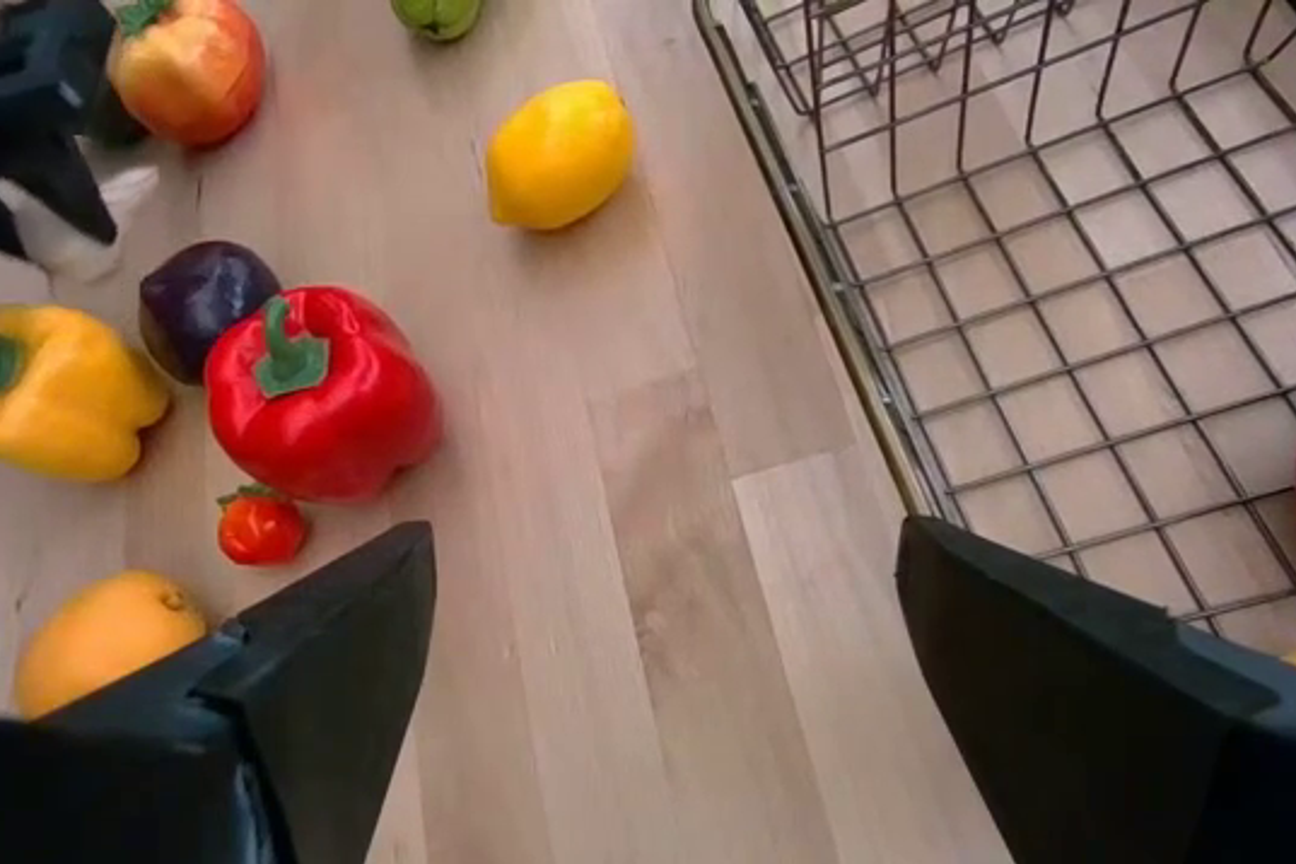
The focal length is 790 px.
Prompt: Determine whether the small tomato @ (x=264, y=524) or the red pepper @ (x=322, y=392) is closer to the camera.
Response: the red pepper

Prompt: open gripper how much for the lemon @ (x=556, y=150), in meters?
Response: 0.059 m

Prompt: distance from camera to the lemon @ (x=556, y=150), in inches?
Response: 12.4 in

